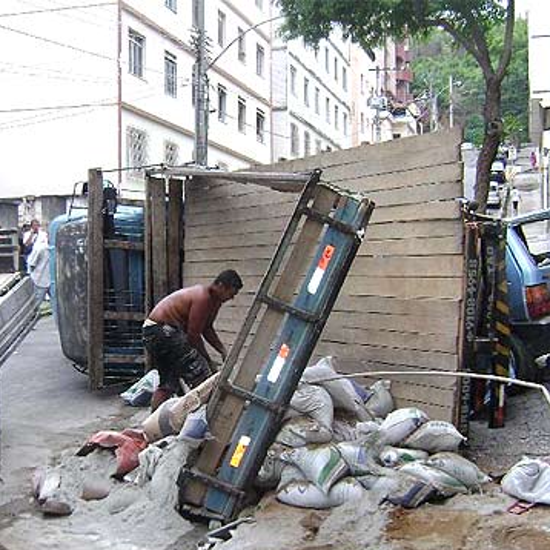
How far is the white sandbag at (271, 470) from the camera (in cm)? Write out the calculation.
Edges: (280, 445), (264, 491)
Actual span ≈ 30.2 cm
Apparent span = √((280 - 264)² + (491 - 445)²) = 49 px
Focal length ≈ 850 px
Depth = focal length · actual span / apparent span = 850 · 30.2 / 49 = 523.9 cm
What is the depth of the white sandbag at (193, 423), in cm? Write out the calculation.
Edges: (201, 406), (201, 440)
Actual span ≈ 20.3 cm
Apparent span = 440 - 406 = 34 px
Depth = focal length · actual span / apparent span = 850 · 20.3 / 34 = 507.5 cm
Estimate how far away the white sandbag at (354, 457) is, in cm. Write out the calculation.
Edges: (349, 441), (366, 475)
Actual span ≈ 22.9 cm
Apparent span = √((366 - 349)² + (475 - 441)²) = 38 px
Depth = focal length · actual span / apparent span = 850 · 22.9 / 38 = 512.2 cm
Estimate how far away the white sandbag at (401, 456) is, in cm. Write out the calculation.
Edges: (379, 455), (428, 458)
Actual span ≈ 30.6 cm
Apparent span = √((428 - 379)² + (458 - 455)²) = 49 px
Depth = focal length · actual span / apparent span = 850 · 30.6 / 49 = 530.8 cm
